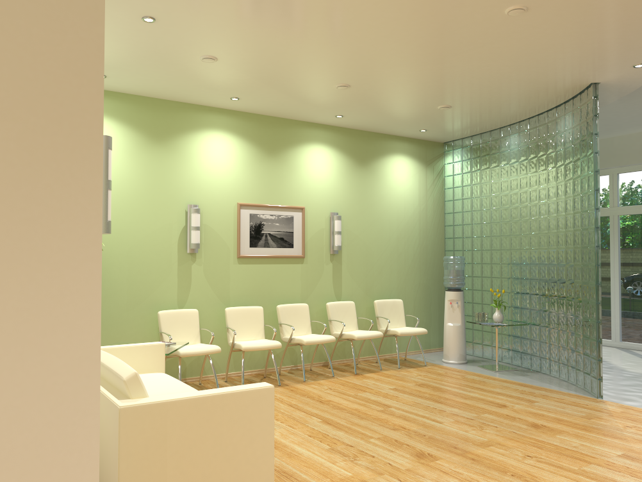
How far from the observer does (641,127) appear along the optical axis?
8.77 m

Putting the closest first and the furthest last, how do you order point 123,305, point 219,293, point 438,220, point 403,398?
point 403,398
point 123,305
point 219,293
point 438,220

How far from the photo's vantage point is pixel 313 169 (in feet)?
25.7

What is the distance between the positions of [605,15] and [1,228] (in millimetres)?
4420

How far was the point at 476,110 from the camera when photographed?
7.21m

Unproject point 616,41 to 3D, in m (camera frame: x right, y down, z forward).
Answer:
(2.56, -1.73, 4.94)

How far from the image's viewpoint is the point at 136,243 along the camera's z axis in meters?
6.48

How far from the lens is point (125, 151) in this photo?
6442mm

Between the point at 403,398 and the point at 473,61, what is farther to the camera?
the point at 403,398

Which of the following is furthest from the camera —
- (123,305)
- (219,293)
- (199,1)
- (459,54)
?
(219,293)

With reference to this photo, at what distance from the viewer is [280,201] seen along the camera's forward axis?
7.53 metres

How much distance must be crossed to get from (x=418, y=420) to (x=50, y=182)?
396cm

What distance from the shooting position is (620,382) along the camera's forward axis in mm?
6782

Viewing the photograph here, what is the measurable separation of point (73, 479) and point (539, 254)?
21.1 ft

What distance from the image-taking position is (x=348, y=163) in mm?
8158

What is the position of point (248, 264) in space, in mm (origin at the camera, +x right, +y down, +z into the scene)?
(-927, 298, 7247)

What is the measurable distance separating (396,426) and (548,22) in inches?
141

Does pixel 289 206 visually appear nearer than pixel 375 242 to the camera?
Yes

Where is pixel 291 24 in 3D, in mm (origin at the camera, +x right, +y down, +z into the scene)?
(-234, -1740, 4561)

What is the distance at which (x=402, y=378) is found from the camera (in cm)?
699

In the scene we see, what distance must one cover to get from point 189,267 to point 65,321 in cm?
458

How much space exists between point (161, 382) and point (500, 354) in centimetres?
535
